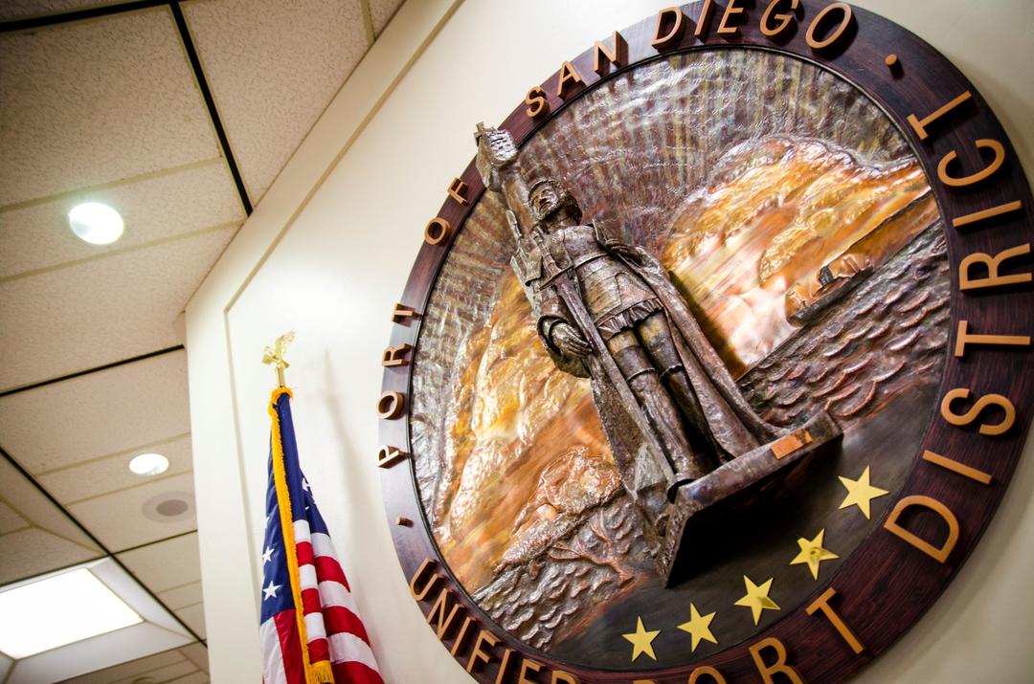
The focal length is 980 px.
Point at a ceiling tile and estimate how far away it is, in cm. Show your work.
Position in the image: (113, 473)
Endpoints: (47, 489), (190, 453)
Size in pixels = sqrt((190 - 47)^2 + (489 - 453)^2) = 147 px
Actual size: about 65.4 cm
Distance = focal length * actual size / size in pixels = 980 * 65.4 / 147 = 436.0 cm
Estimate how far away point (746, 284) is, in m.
1.797
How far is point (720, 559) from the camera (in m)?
1.692
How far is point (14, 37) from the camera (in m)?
2.706
